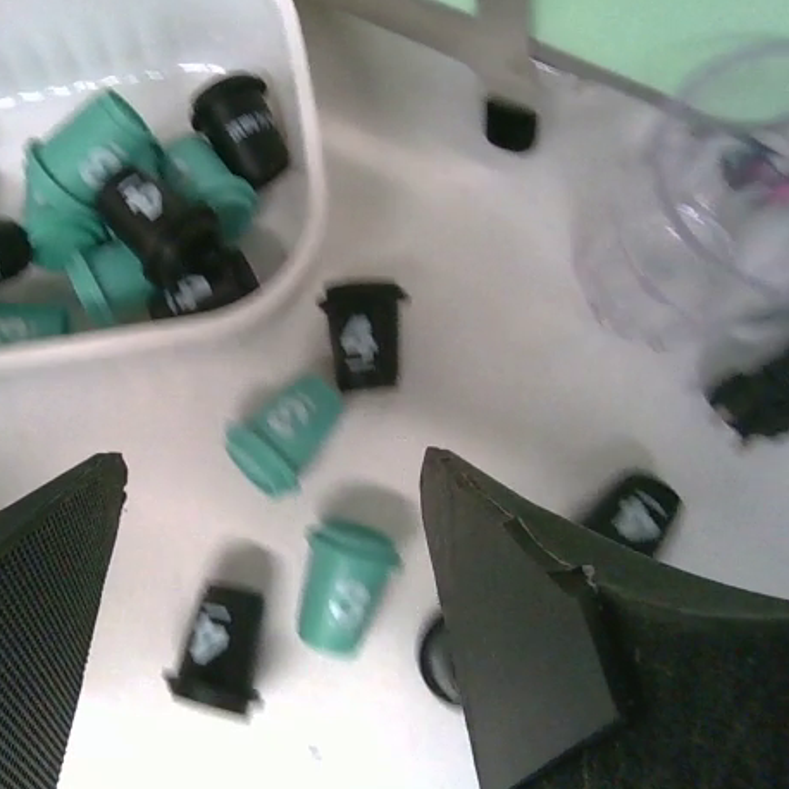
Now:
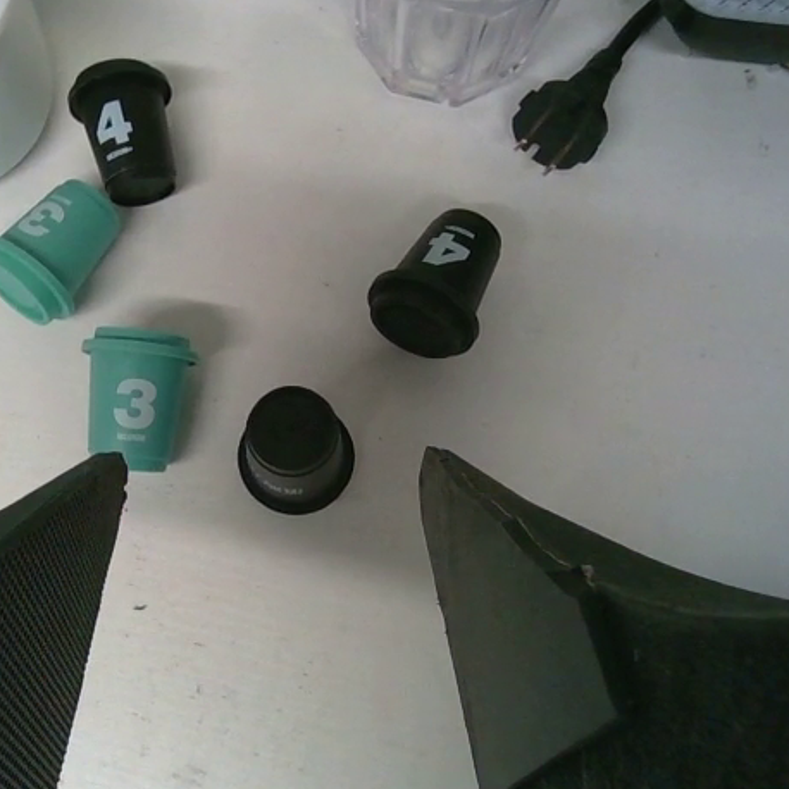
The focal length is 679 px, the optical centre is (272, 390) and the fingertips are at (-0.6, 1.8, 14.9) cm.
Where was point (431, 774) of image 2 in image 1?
out of view
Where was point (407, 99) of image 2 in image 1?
[614, 335]
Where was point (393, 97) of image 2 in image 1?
[601, 330]
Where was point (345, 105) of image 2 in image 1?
[557, 328]
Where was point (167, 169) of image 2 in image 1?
[398, 379]
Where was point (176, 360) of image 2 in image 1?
[383, 567]
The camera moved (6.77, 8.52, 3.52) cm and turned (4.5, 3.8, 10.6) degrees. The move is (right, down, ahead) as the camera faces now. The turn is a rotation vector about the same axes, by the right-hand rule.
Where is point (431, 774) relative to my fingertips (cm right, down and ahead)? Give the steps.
Match in image 1: out of view, so can't triangulate
Depth by eye ≈ 19.6 cm
Right of the camera ≈ 4.7 cm
Down from the camera ≈ 11.2 cm
From the fingertips = (right, down, depth) - fingertips = (4.7, 11.2, 19.6) - (-0.6, 1.8, 14.9) = (5.3, 9.4, 4.7) cm
Would closing now pinch that exact spot? no
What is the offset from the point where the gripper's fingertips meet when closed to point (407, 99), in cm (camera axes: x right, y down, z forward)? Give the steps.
Match in image 1: (614, 335)
Lens distortion: small
Without the rotation = (614, 335) rotated by (-4.5, -3.8, -10.6) degrees = (547, 333)
Parallax in y = 333 - 99 = 234 px
Pixels from centre = 333 - 390 = -57 px
Depth = (focal length * move down - pixels from centre * move ahead) / parallax = (679 * 8.52 - (-57) * 3.52) / 234 = (5785.08 - (-200.64)) / 234 = 5985.72 / 234 = 25.6 cm
Right of the camera = (x - centre x) * depth / focal length = (407 - 272) * 25.6 / 679 = 5.1 cm
Down from the camera = (y - centre y) * depth / focal length = (99 - 390) * 25.6 / 679 = -11.0 cm
From the fingertips = (right, down, depth) - fingertips = (5.1, -11.0, 25.6) - (-0.6, 1.8, 14.9) = (5.7, -12.8, 10.7) cm
Would closing now pinch that exact spot? no
